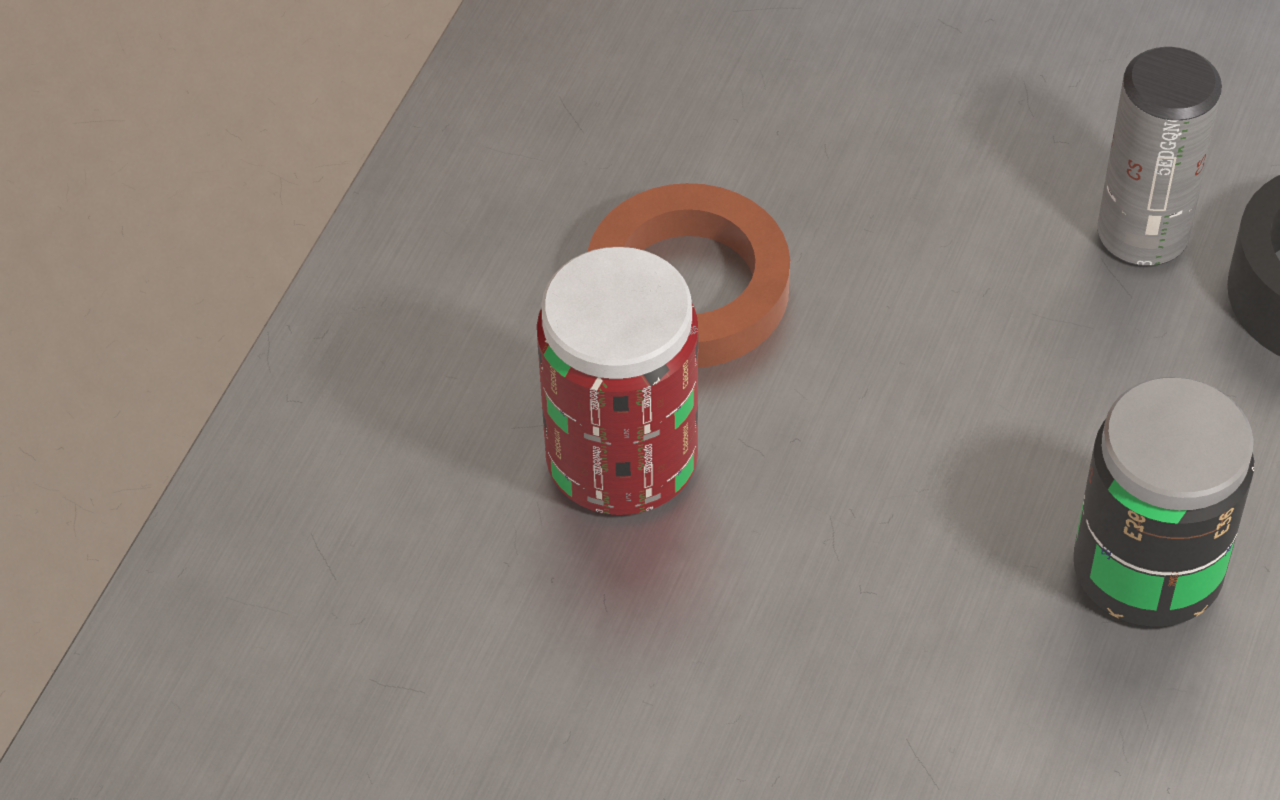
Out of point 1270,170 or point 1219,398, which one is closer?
point 1219,398

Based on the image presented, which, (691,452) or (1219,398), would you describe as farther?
(691,452)

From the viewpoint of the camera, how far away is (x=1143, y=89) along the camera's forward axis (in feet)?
5.138

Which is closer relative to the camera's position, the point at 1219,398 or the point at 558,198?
the point at 1219,398

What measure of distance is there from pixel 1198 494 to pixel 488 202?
48.4 centimetres

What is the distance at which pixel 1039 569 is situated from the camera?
154.6cm

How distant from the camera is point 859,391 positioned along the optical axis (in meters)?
1.616

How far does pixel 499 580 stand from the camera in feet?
5.075

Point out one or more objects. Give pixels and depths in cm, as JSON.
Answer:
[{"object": "jar", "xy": [619, 380], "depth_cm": 147.1}, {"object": "can", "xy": [1158, 155], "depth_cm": 158.3}]

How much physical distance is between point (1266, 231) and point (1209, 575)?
0.758 feet

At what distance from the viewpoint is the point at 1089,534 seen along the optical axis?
149.6cm

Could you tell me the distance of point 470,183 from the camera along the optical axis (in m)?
1.710

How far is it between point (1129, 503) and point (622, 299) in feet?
0.903

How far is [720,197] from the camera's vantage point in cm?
166.9

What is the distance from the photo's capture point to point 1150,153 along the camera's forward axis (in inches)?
62.37

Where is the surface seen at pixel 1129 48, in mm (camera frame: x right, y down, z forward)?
(298, -214, 1765)

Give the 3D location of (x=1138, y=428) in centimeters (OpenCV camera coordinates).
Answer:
(24.9, 1.4, 144.8)

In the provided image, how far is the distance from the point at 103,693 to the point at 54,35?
1.265 m
